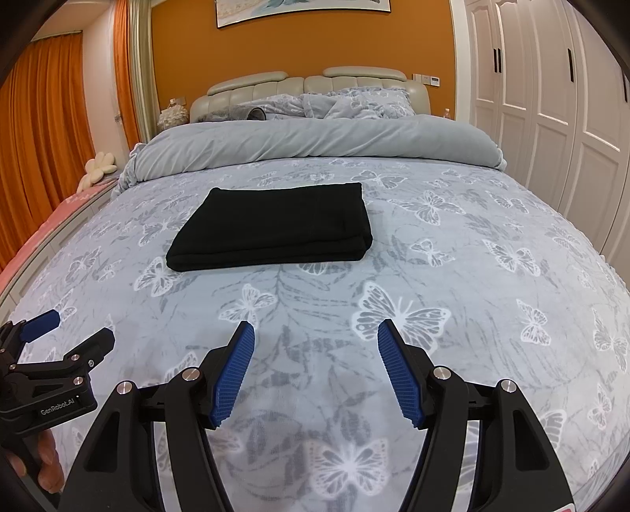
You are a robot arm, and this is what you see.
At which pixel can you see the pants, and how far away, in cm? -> <276, 229>, 35.9 cm
